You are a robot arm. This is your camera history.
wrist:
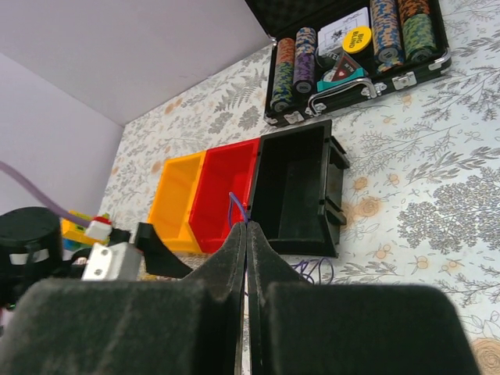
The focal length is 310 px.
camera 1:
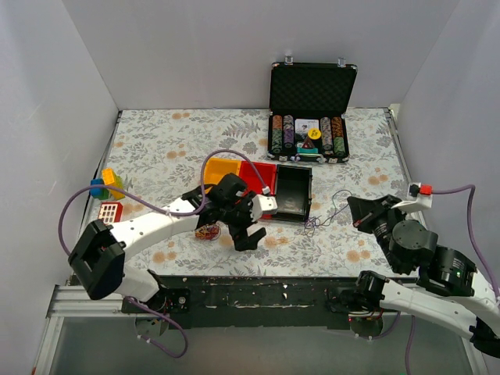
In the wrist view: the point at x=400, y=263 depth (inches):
14.4
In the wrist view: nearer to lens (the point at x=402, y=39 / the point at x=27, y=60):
point at x=402, y=39
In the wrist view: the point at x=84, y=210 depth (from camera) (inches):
36.3
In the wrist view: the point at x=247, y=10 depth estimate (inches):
26.0
